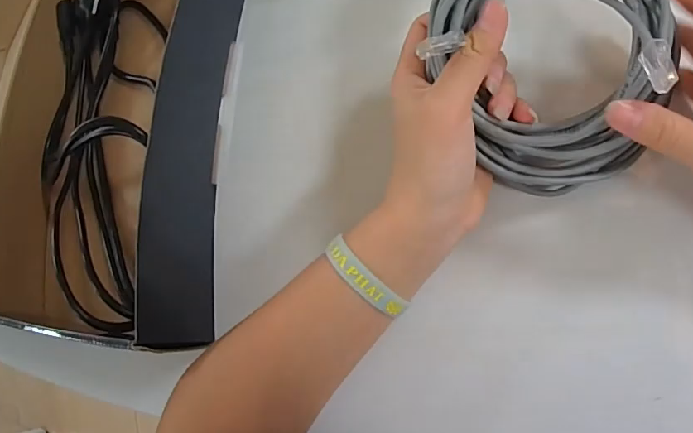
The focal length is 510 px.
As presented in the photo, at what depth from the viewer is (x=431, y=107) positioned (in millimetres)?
226

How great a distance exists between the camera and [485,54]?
0.701 ft

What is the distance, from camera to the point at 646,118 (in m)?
0.183

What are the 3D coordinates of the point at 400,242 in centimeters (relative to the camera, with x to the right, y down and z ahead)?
(2.7, 1.3, 25.2)

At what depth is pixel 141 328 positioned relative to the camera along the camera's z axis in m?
0.272

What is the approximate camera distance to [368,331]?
0.260m

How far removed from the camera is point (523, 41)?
293 mm

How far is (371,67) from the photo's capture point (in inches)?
13.01

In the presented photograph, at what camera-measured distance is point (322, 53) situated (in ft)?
1.139

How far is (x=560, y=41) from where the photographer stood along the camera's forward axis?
0.929ft
